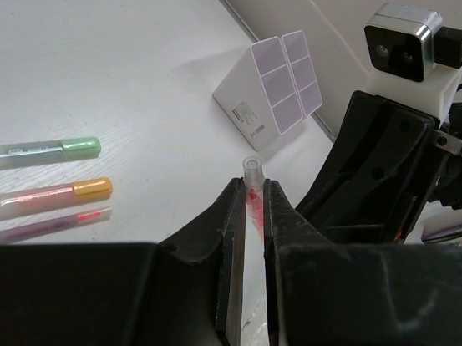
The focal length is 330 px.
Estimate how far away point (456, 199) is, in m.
0.326
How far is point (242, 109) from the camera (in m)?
0.584
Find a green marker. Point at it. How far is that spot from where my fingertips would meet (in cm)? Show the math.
Where the fingertips would meet: at (256, 185), depth ≈ 14.9 cm
Green marker: at (27, 154), depth ≈ 36.6 cm
Ahead = object depth - fingertip depth = 36.6 - 14.9 = 21.7 cm
Right of the fingertips ≈ -26.9 cm
Down from the fingertips ≈ -1.2 cm
Straight-line distance = √(ahead² + right² + down²) = √(21.7² + (-26.9)² + (-1.2)²) = 34.6 cm
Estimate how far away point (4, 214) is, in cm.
33.6
